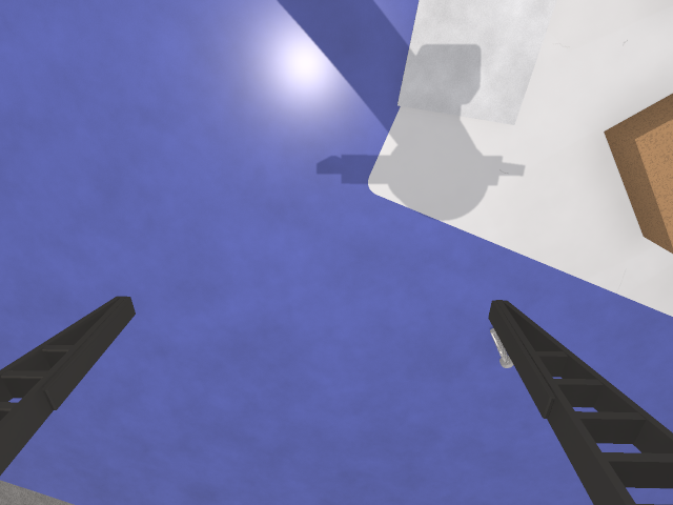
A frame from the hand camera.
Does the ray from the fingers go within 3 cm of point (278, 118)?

no

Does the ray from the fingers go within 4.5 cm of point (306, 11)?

no

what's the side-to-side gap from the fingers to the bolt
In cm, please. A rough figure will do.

20 cm right

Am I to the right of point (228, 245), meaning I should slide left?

yes

